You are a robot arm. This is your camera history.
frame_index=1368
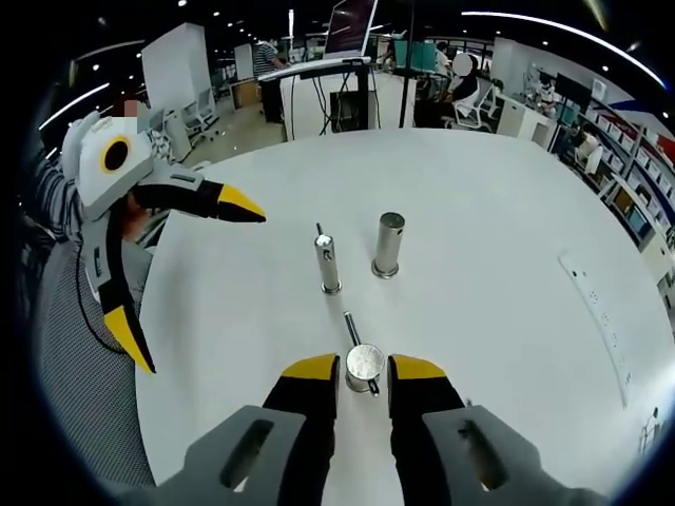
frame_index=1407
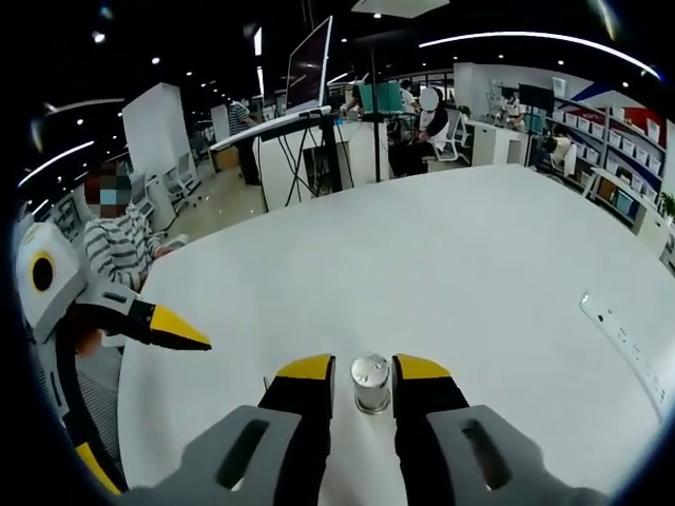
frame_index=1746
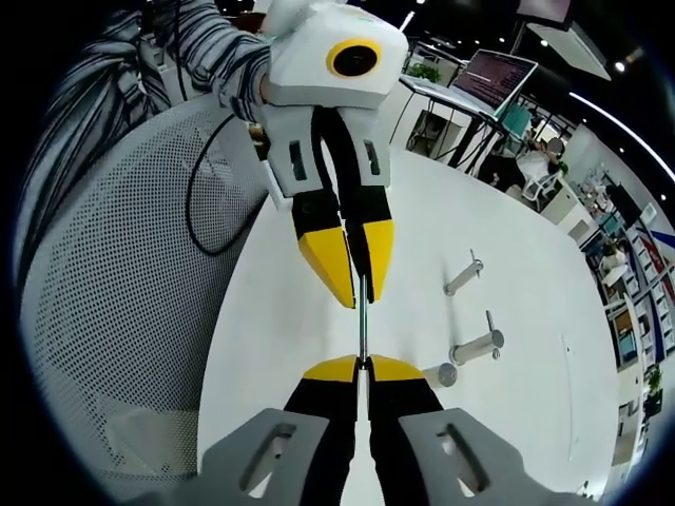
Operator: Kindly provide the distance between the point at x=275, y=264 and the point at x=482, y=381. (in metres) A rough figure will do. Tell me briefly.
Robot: They're about 0.3 metres apart.
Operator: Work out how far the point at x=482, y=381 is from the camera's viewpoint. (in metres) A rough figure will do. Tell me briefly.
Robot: Somewhere near 0.2 metres.
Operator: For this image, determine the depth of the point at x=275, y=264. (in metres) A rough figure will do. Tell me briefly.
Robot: Somewhere near 0.2 metres.
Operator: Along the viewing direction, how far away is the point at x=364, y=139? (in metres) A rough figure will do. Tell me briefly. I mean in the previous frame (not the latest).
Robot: I'd say 1.7 metres.
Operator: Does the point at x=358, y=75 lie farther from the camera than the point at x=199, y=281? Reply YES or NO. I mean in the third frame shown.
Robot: NO
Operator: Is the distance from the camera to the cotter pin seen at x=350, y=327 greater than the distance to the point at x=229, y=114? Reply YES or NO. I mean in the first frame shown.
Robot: NO
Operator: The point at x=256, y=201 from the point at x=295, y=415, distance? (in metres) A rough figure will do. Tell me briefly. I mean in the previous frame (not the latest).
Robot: Somewhere around 2.7 metres.
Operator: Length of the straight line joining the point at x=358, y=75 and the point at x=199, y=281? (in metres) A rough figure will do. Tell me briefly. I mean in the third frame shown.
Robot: It comes to 0.2 metres.
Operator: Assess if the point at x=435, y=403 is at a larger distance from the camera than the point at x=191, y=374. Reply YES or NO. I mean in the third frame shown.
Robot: NO
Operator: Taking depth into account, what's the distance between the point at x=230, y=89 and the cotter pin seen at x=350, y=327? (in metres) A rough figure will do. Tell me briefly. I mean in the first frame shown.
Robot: About 5.2 metres apart.
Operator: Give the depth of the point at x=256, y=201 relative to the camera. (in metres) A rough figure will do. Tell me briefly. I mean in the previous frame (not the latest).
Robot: About 2.4 metres.
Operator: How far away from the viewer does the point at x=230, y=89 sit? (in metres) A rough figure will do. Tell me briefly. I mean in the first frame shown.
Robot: Around 3.1 metres.
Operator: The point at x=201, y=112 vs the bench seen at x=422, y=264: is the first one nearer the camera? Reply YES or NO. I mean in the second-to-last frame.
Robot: NO
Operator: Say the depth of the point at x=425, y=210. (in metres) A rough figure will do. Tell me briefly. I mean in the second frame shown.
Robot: 0.4 metres from the camera.
